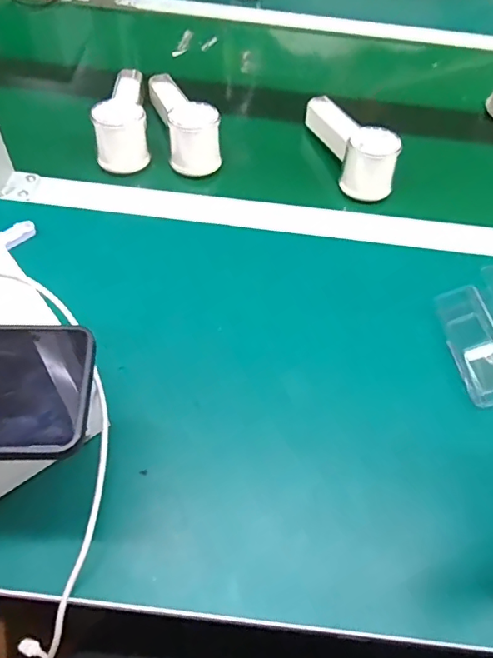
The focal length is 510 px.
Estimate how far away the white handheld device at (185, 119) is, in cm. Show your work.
Endpoints: (167, 74), (198, 177)
Physical size ≈ 12.3 cm
Size in the image = √((198 − 167)² + (177 − 74)²) = 108 px
Distance = focal length × physical size ÷ size in the image = 510 × 12.3 ÷ 108 = 58.1 cm
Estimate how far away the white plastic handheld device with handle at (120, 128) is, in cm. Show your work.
Endpoints: (121, 70), (132, 174)
Physical size ≈ 11.9 cm
Size in the image = √((132 − 121)² + (174 − 70)²) = 105 px
Distance = focal length × physical size ÷ size in the image = 510 × 11.9 ÷ 105 = 57.8 cm
